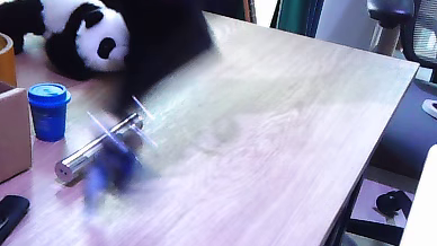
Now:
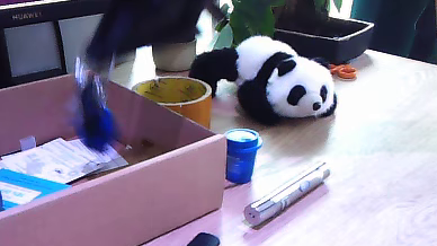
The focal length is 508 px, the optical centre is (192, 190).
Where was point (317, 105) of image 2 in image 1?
[127, 58]
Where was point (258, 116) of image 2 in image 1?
[69, 71]
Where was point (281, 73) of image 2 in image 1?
[88, 25]
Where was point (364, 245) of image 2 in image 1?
[175, 191]
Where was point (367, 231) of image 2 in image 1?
[178, 178]
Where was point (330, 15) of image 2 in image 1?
out of view
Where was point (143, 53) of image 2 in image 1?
out of view
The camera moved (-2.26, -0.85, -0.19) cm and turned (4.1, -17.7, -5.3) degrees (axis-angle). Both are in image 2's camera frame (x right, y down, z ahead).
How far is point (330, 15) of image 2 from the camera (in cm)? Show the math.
In image 1: out of view, so can't triangulate
Depth ≈ 78.2 cm
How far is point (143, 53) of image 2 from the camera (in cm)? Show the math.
In image 1: out of view, so can't triangulate
Depth ≈ 81.5 cm
